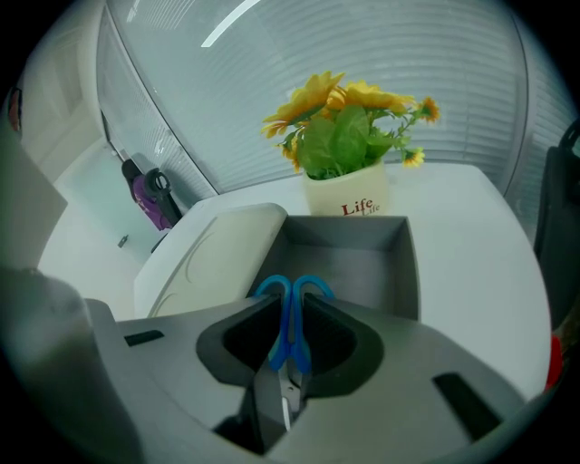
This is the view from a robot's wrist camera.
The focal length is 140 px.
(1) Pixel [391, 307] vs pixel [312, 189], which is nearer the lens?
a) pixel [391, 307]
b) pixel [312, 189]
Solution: a) pixel [391, 307]
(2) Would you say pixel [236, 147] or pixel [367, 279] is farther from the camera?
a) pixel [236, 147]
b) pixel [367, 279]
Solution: a) pixel [236, 147]
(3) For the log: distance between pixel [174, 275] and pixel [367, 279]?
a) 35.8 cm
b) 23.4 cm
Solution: b) 23.4 cm
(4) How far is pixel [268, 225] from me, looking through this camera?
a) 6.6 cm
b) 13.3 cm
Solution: b) 13.3 cm
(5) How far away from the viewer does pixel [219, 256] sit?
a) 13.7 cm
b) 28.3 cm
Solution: a) 13.7 cm
